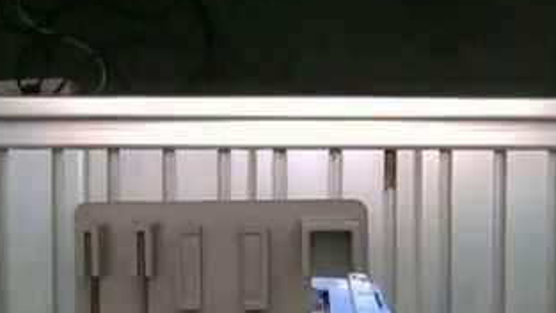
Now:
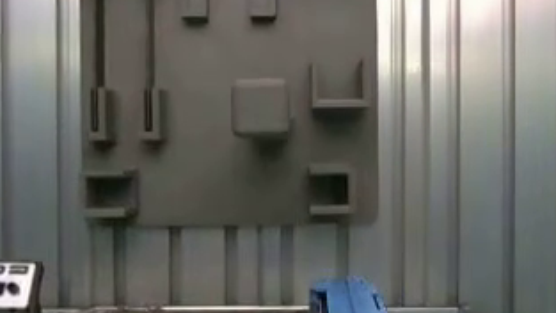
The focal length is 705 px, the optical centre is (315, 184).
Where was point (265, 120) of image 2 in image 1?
out of view
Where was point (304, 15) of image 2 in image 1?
[297, 303]
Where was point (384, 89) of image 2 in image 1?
out of view
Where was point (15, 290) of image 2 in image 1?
out of view
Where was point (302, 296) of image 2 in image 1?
out of view
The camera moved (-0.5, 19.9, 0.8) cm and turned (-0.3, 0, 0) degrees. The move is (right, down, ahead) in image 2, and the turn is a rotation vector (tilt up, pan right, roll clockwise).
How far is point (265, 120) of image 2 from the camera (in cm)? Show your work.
Same point in image 1: out of view, so can't triangulate
Depth by eye ≈ 35.4 cm
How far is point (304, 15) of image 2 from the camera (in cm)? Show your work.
Same point in image 1: (297, 303)
Lens distortion: small
Corrected for the turn = (297, 303) rotated by (0.3, 0, 0) degrees = (297, 299)
Parallax in y = 299 - 15 = 284 px
Pixels from centre = 299 - 184 = 115 px
Depth = (focal length · move down - pixels from centre · move ahead) / parallax = (705 · 19.9 - 115 · 0.8) / 284 = (14029.5 - 92) / 284 = 13937.5 / 284 = 49.1 cm
